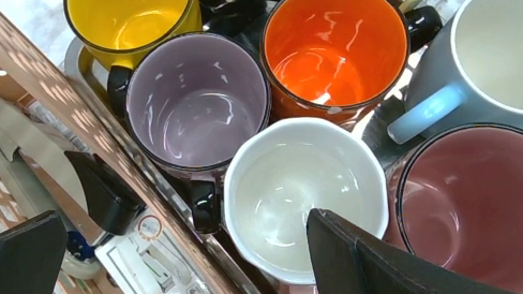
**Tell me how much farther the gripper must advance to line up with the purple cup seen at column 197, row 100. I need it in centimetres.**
Still 17.1 centimetres.

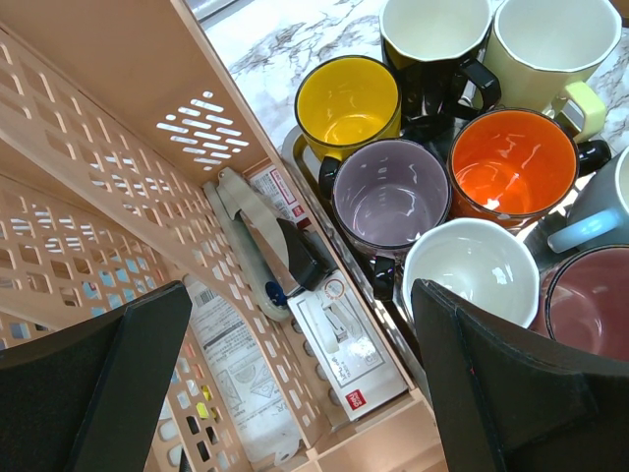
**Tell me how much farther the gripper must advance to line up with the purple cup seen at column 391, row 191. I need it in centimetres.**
Still 18.7 centimetres.

